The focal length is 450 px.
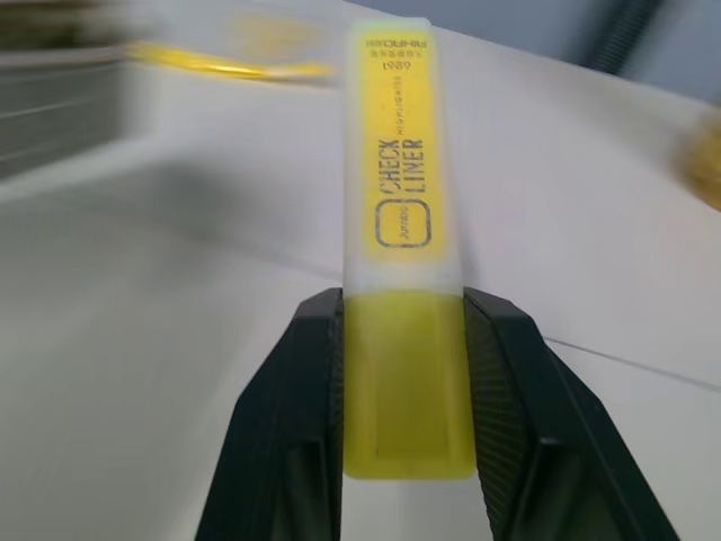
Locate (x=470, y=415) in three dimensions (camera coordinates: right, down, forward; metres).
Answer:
(0.021, 0.026, 0.081)

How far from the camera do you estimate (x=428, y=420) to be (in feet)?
0.26

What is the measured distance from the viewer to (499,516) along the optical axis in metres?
0.07

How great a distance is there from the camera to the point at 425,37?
0.389 ft

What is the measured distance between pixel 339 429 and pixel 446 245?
0.04 meters

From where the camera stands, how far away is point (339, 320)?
0.272 feet

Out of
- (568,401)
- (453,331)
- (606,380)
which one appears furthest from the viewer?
(606,380)

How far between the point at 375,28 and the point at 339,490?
0.11m

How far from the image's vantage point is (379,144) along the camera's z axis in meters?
0.10

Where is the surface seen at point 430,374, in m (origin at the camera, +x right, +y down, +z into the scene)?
(0.014, 0.019, 0.082)

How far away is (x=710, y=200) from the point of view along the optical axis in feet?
1.11

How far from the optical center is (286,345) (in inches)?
2.82

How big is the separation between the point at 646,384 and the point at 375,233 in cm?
19.0

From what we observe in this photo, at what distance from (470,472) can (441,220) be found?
5.0 cm

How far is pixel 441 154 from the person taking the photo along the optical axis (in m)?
0.10

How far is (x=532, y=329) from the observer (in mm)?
73

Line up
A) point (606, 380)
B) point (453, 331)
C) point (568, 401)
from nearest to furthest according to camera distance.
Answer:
point (568, 401) < point (453, 331) < point (606, 380)

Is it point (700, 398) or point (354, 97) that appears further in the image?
point (700, 398)

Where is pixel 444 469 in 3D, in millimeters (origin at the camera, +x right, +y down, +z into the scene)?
(16, 35, 79)

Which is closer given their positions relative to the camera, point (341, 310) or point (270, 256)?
point (341, 310)

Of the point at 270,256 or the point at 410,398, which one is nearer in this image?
the point at 410,398

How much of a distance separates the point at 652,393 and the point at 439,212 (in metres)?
0.18

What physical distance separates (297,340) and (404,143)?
0.06m
